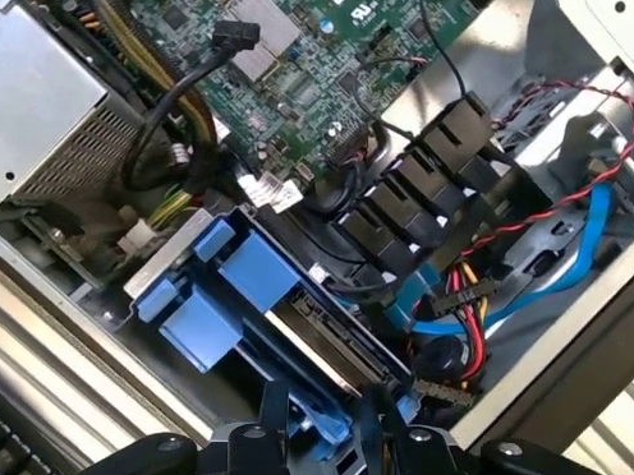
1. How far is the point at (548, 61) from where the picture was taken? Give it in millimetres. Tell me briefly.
Seen from the camera, the point at (548, 61) lies at a depth of 306 millimetres.
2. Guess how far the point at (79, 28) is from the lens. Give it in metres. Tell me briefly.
From where the picture was taken, the point at (79, 28) is about 0.289 metres away.
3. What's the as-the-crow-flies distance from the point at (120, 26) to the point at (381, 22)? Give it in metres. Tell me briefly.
The point at (120, 26) and the point at (381, 22) sit about 0.175 metres from each other.
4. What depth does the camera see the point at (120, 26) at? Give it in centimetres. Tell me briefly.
From the viewpoint of this photo, the point at (120, 26) is 23.6 centimetres away.
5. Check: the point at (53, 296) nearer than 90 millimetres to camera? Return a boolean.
False
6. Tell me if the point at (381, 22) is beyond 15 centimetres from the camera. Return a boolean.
True
